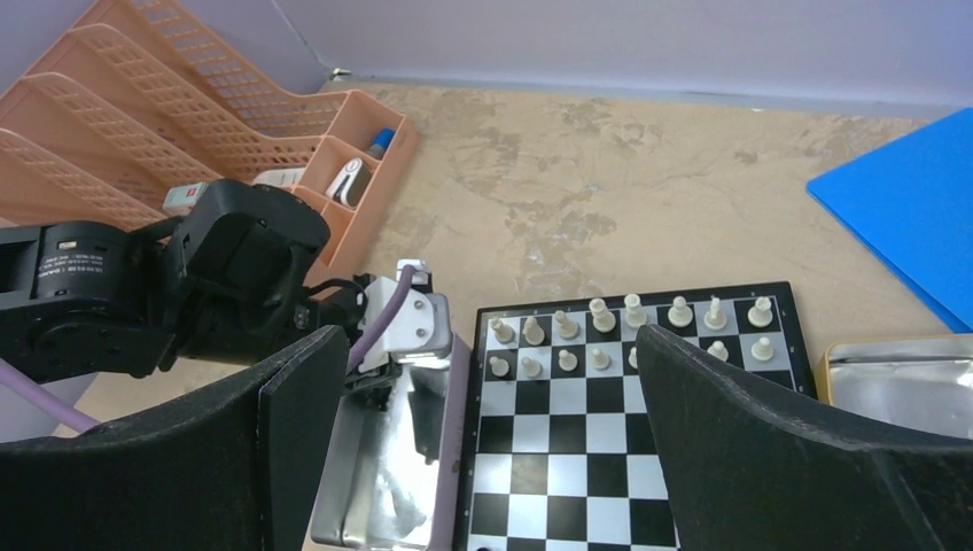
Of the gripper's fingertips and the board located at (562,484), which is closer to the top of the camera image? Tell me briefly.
The gripper's fingertips are nearer the top of the camera image than the board located at (562,484).
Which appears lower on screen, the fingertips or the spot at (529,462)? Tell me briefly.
In the picture, the spot at (529,462) appears lower than the fingertips.
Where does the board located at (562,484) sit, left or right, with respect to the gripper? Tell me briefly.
My answer: right.
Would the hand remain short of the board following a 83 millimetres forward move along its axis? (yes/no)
no
